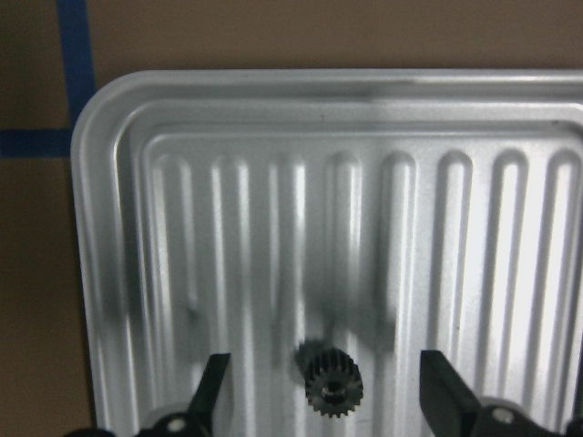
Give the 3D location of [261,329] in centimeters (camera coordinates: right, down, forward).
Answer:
(-1.2, 4.2, 16.1)

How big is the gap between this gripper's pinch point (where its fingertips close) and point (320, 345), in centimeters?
0.9

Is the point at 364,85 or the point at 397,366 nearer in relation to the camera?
the point at 364,85

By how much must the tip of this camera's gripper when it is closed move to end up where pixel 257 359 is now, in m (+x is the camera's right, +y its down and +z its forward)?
(-0.026, -0.004, 0.003)

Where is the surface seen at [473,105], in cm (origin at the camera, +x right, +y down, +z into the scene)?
(6.3, -4.0, 14.8)

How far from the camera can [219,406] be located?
126mm

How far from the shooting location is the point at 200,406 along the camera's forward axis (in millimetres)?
116

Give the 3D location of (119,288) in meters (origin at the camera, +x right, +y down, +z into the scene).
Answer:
(-0.063, 0.025, 0.155)

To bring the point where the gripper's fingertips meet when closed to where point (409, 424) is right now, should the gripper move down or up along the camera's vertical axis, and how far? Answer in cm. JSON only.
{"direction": "down", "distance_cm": 2.5}

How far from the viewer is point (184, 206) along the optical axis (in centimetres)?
15.1

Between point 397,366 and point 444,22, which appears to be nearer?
point 444,22

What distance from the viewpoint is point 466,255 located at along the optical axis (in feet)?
0.519

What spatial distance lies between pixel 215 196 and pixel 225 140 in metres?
0.020

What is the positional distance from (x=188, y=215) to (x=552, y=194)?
0.133m

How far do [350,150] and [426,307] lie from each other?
0.218ft

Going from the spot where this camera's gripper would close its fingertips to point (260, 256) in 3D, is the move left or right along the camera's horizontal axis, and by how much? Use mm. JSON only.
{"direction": "left", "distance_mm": 24}

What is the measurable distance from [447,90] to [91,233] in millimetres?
131

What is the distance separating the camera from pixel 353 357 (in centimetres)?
16.4

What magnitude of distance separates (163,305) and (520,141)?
143mm

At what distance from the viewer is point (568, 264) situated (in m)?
0.161

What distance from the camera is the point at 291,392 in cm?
16.6

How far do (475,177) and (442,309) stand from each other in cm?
5.1

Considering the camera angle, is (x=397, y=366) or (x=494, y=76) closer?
(x=494, y=76)

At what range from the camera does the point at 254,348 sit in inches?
6.38

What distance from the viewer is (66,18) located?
141mm
